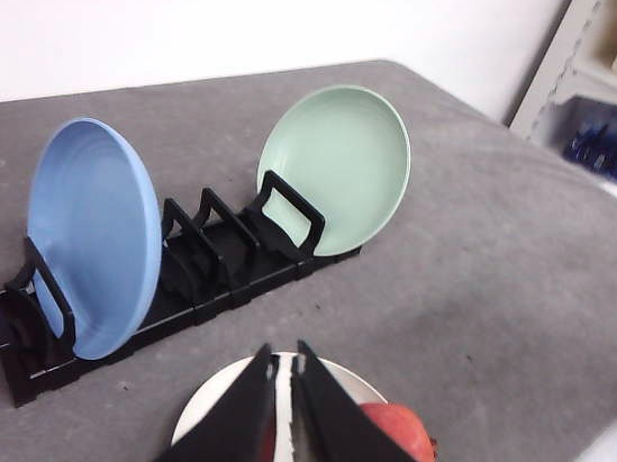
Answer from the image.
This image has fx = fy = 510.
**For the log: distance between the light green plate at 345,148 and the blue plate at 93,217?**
around 301 mm

